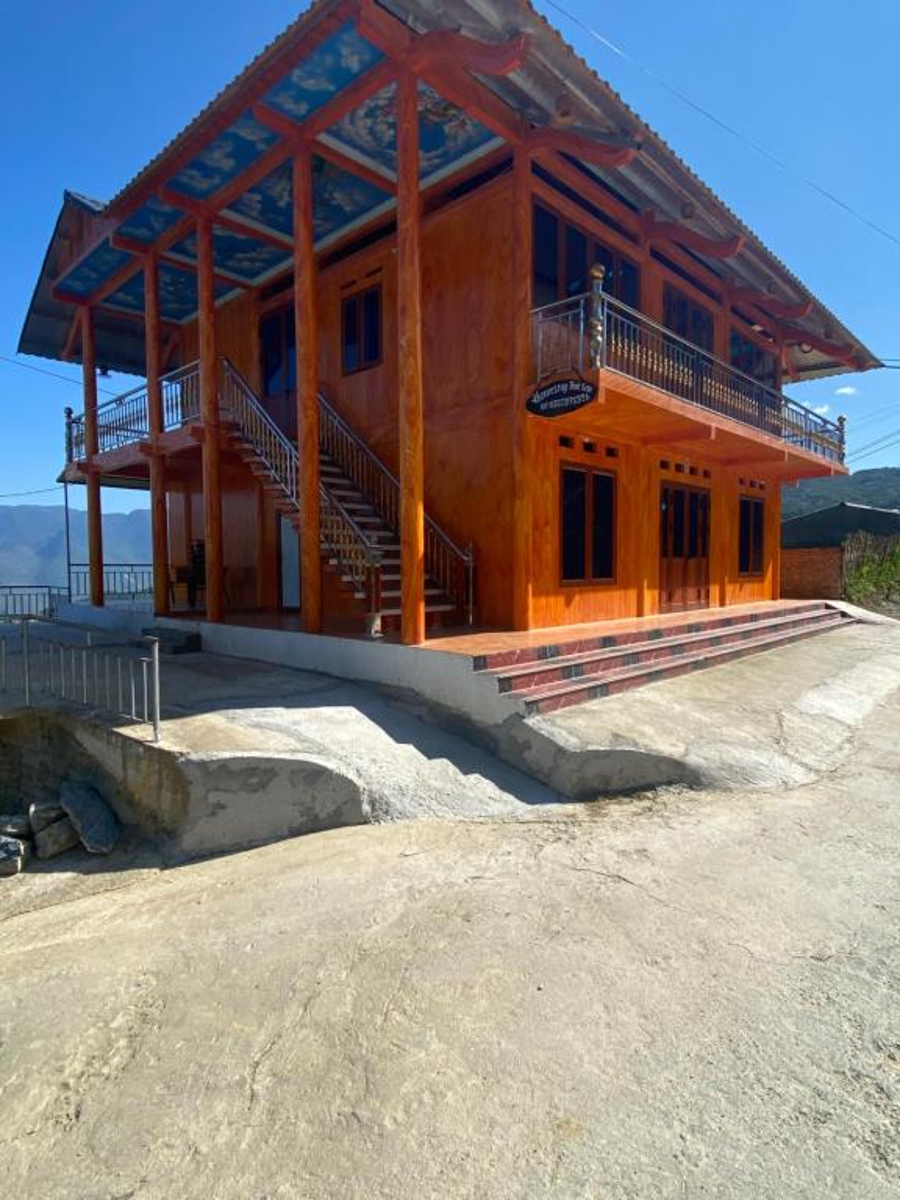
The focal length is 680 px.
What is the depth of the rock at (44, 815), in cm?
558.2
